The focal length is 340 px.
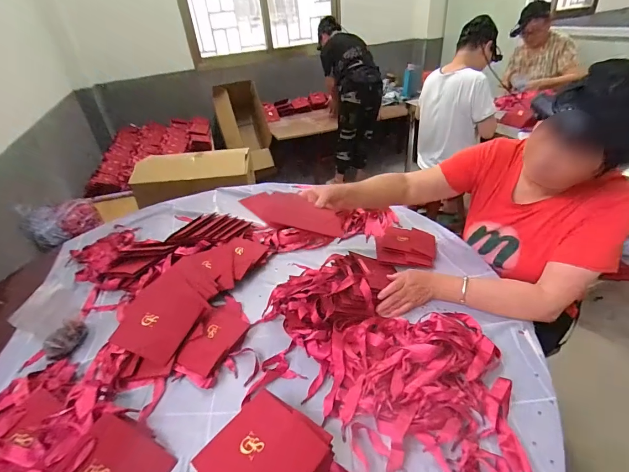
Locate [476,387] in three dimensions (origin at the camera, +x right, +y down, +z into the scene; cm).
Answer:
(28.1, 26.2, 59.4)

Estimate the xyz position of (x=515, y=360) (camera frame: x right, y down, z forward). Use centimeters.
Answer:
(37.8, 23.4, 64.5)

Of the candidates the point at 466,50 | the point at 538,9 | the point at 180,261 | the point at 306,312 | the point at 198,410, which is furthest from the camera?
the point at 538,9

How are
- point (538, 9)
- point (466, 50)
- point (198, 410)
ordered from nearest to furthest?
point (198, 410), point (466, 50), point (538, 9)

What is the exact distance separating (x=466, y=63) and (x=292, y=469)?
67.64 inches

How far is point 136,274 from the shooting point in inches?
35.52

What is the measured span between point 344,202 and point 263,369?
42.6 cm

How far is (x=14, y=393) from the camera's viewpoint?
59.3 centimetres

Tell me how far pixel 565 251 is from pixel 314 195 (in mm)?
552

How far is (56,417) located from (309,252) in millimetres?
641

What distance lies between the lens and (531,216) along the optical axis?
782mm

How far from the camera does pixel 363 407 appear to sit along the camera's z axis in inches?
22.87

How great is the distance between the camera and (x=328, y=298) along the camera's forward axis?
725 millimetres

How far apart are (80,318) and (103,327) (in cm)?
7.5

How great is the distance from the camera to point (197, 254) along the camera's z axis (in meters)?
0.934

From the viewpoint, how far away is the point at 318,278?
2.573 ft

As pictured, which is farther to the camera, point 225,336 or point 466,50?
point 466,50

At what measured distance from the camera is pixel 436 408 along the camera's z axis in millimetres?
554

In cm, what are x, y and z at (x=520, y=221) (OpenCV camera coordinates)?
(48.6, -3.3, 80.5)

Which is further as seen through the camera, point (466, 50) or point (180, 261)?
point (466, 50)

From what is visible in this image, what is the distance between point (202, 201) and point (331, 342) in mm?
824

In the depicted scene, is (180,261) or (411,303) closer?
(411,303)

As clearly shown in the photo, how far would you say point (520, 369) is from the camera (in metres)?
0.628
